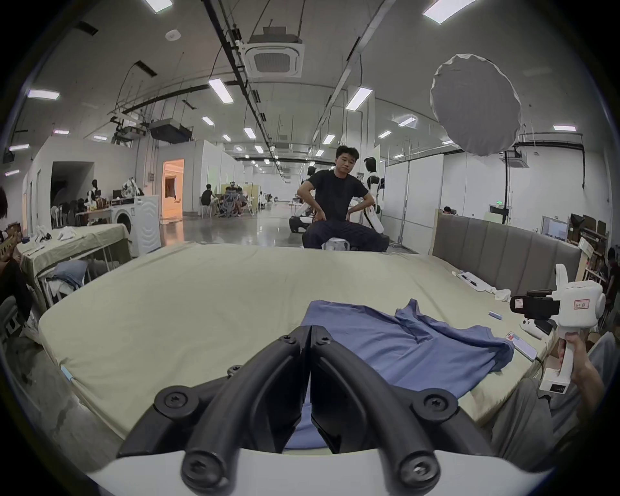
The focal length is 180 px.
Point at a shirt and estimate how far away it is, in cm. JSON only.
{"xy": [334, 191], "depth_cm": 158.3}
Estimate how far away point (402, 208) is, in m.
3.478
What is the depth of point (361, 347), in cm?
37.7
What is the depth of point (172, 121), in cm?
400.4
